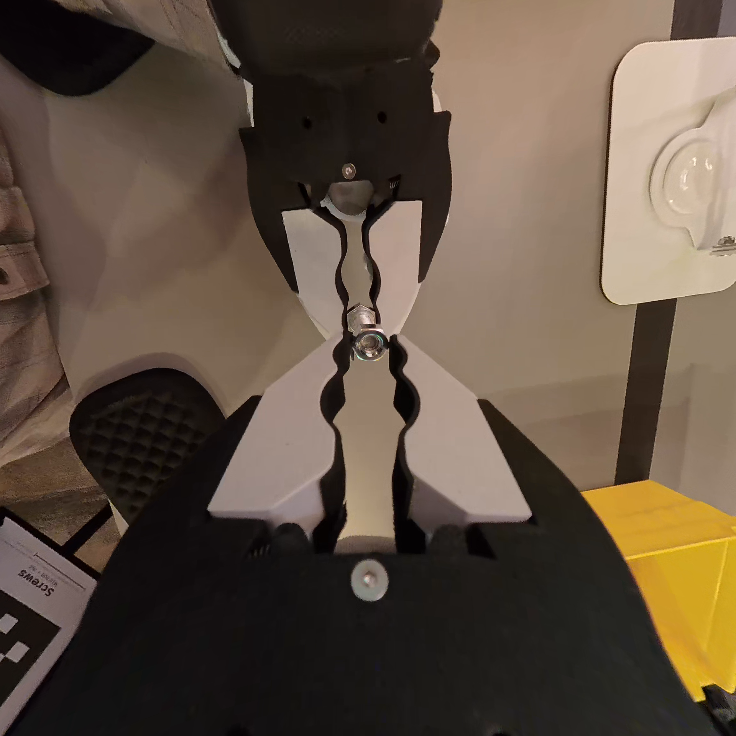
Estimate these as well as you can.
<question>From where the camera is, is the spot at <520, 155> the more distant one compared to the nut at <370, 345>? Reply YES or NO.</question>
<answer>YES</answer>
<question>So how far is the spot at <538, 414> from the nut at <370, 345>?</question>
<answer>approx. 28.5 cm</answer>
<question>Distance from the spot at <93, 394> to the spot at <267, 48>?</question>
<answer>approx. 32.9 cm</answer>
<question>the depth at the spot at <107, 429>?</question>
<answer>approx. 27.8 cm</answer>
